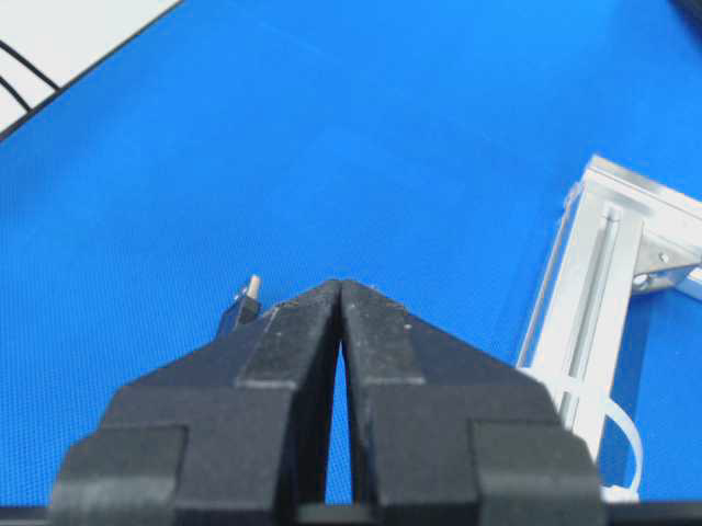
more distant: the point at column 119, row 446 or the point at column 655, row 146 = point at column 655, row 146
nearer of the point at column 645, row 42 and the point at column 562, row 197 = point at column 562, row 197
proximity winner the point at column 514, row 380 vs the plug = point at column 514, row 380
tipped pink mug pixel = Not in view
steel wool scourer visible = N
